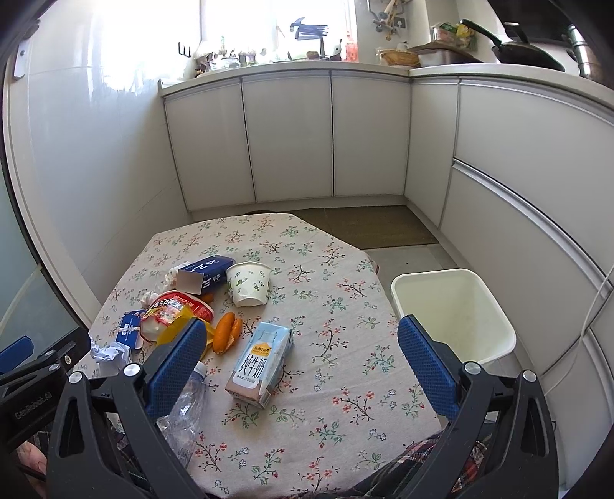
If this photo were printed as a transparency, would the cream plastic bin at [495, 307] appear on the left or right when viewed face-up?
Right.
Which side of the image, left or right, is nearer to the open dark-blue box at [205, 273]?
Left.
